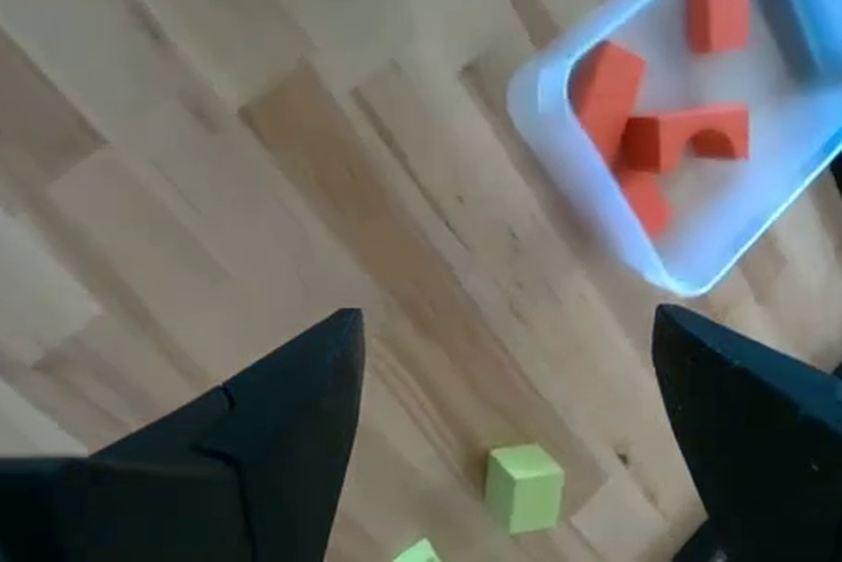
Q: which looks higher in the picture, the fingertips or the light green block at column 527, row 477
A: the fingertips
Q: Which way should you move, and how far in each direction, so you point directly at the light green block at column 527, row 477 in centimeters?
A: 2.8 cm right; 18.6 cm down
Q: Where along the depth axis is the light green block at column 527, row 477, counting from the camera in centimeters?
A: approx. 32.7 cm
